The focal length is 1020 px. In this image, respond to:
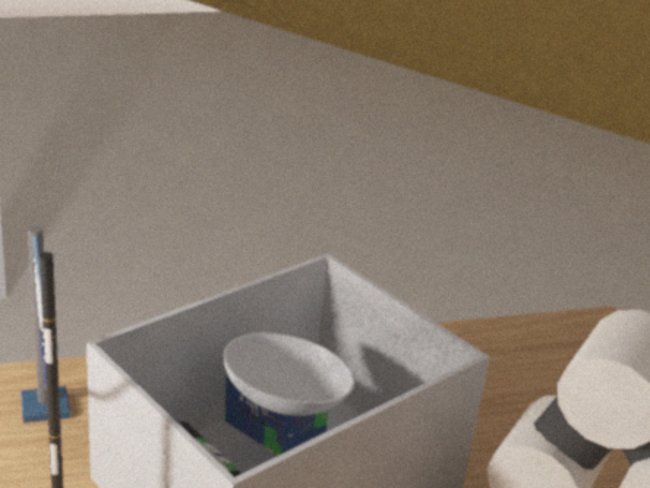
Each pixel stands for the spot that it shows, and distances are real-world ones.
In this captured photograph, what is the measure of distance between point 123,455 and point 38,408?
0.822ft

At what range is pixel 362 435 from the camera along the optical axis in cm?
118.0

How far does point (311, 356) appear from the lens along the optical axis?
54.03 inches

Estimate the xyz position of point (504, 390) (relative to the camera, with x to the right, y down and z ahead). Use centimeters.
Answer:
(27.2, 22.5, 160.9)

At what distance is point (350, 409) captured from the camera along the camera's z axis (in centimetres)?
152.5

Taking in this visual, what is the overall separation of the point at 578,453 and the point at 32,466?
0.700 metres

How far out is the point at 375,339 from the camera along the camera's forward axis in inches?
56.91

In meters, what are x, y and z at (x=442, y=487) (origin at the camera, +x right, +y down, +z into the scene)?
(0.152, 0.317, 1.365)

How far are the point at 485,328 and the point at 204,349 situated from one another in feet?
1.864

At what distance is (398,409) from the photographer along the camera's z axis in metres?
1.209

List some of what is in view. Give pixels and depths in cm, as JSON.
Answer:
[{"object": "bowl", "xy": [287, 372], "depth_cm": 136.2}]

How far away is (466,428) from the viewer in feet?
4.392

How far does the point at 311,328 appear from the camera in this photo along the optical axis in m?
1.522

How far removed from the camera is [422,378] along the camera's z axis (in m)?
1.394
